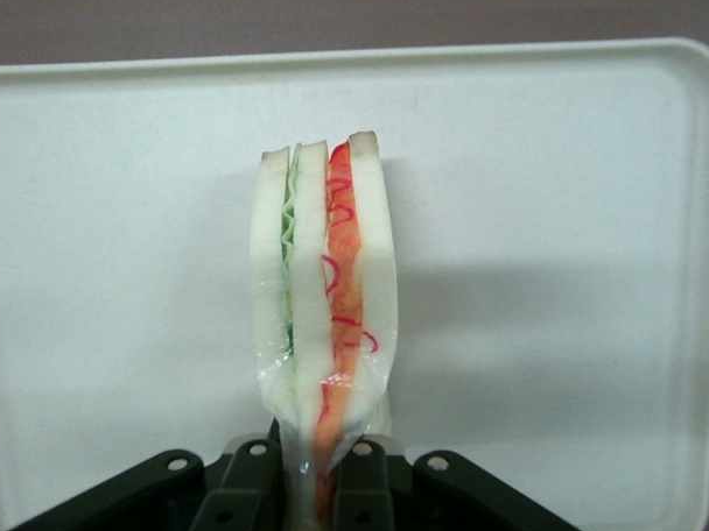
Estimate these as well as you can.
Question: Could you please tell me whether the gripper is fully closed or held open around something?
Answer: The gripper is held partly open, with its jaws around the lower end of the wrapped item.

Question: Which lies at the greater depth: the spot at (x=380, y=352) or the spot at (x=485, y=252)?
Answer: spot at (x=485, y=252)

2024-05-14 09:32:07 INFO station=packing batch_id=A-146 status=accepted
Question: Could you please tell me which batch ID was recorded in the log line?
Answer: The recorded batch ID is A-146.

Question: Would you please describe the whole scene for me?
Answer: A black gripper is holding a sandwich in clear plastic wrap, with white bread and green and orange-red layers showing. Behind it is a large, pale tray with a raised rim. A brownish surface is visible beyond the tray's far edge.

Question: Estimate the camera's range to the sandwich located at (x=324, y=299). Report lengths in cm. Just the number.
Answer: 12

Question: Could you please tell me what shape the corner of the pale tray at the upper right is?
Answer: That corner of the tray is rounded.

